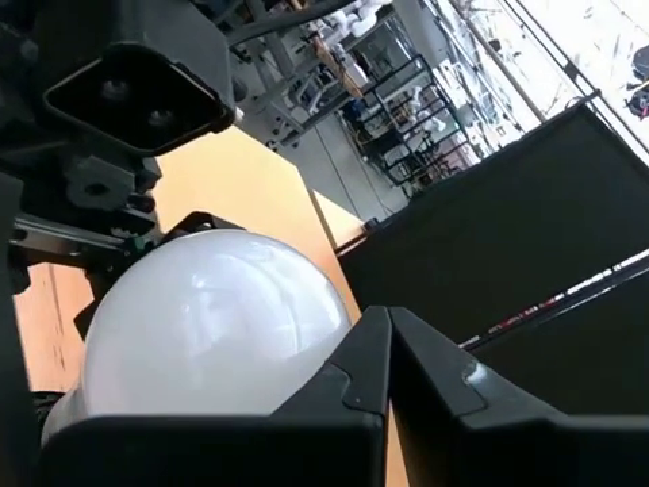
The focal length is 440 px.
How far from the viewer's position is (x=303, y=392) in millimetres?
63

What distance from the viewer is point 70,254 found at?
0.145 m

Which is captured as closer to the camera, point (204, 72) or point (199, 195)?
point (204, 72)

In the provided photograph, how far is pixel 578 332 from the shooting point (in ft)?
3.512

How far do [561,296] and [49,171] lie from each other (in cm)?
121.3

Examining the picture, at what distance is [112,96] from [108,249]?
0.052 meters

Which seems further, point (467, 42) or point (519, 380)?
point (467, 42)

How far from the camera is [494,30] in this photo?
174.16 inches

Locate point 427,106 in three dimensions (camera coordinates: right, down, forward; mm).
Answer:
(1059, -1397, 4423)

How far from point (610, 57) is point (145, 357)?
4.636m

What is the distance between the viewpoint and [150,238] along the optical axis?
0.167m

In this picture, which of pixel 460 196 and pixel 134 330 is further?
pixel 460 196

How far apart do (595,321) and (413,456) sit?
3.912 feet

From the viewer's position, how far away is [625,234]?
42.36 inches

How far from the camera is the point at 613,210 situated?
1.105 meters

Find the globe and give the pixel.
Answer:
(212,319)

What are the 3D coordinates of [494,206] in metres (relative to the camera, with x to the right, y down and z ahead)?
(0.502, -0.109, 1.272)

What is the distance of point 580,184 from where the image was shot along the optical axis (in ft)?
3.820
